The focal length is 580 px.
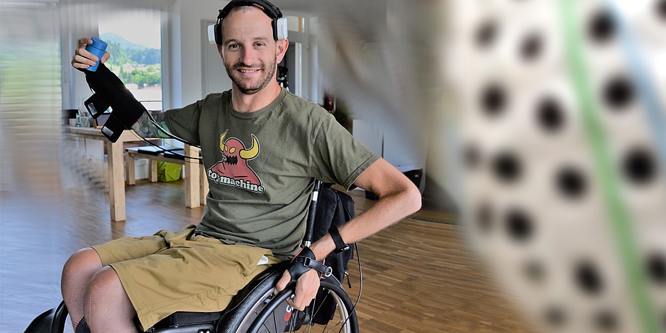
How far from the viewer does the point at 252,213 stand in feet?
3.81

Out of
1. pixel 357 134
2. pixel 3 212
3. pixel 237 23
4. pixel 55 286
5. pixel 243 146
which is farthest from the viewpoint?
pixel 55 286

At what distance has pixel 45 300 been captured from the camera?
6.37 ft

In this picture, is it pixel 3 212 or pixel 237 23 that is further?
pixel 237 23

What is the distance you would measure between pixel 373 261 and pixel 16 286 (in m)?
1.37

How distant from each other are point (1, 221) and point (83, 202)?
10.6 feet

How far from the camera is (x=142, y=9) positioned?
0.40m

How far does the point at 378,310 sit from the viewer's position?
1.95 metres

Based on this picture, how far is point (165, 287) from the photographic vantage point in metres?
1.00

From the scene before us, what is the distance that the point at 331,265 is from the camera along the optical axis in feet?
3.83

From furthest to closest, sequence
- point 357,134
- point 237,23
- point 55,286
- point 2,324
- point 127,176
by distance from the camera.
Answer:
point 127,176 > point 55,286 > point 2,324 > point 237,23 > point 357,134

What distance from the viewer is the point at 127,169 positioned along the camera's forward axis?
444cm

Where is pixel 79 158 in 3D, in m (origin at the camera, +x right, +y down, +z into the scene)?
(-0.29, -0.01, 0.65)

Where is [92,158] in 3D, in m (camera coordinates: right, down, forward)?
(-0.29, -0.01, 0.70)

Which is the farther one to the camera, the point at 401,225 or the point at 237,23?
the point at 401,225

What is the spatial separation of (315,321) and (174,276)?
14.0 inches

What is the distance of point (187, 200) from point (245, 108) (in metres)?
2.61

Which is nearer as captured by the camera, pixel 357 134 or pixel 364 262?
pixel 357 134

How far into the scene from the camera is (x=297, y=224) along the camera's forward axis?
1167 mm

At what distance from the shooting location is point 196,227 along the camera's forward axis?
1.25 m

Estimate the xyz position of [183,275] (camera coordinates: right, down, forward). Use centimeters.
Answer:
(-27, 19, 103)

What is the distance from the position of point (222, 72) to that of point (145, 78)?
3.47ft

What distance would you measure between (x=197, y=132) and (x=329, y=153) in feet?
1.23
